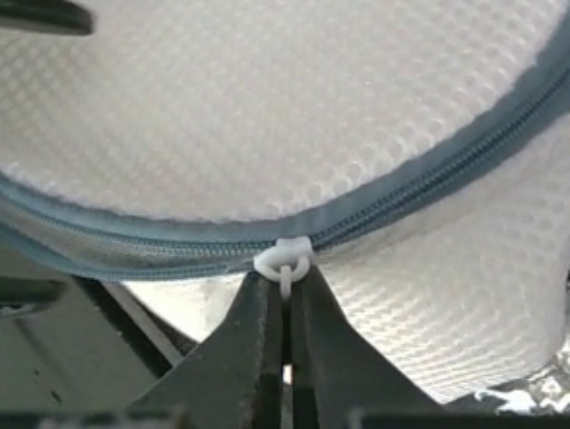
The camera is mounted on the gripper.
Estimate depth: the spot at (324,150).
about 14.3cm
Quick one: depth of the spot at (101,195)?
about 15.0cm
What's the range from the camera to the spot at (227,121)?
about 15.3cm
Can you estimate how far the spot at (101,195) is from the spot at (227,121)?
about 2.9cm
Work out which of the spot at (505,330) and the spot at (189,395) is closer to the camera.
the spot at (189,395)
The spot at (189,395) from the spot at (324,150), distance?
about 6.9cm
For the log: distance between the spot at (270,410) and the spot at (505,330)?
about 10.3cm
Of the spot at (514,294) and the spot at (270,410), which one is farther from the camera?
the spot at (514,294)
